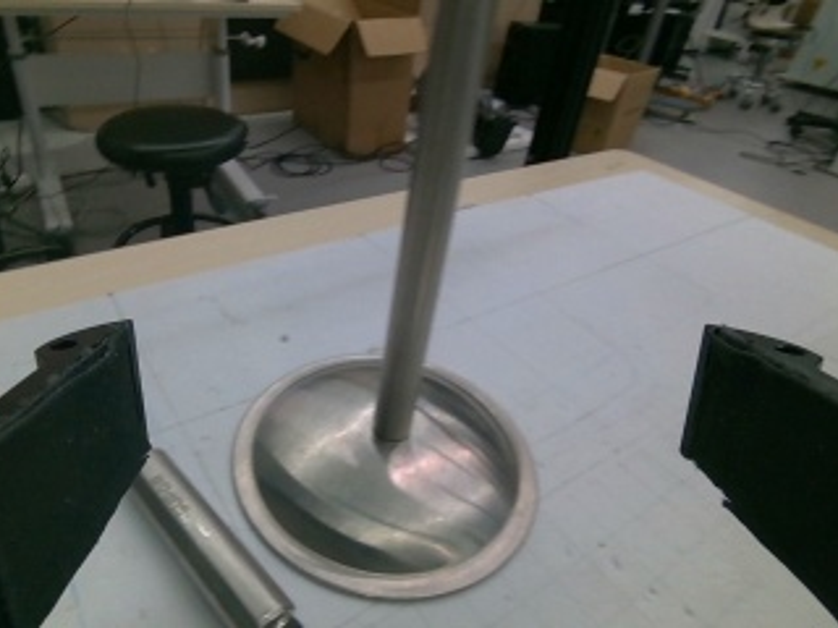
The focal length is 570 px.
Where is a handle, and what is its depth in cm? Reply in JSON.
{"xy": [208, 537], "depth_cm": 22.0}
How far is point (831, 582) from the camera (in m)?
0.067
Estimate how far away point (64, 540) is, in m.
0.068
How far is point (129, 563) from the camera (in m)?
0.226
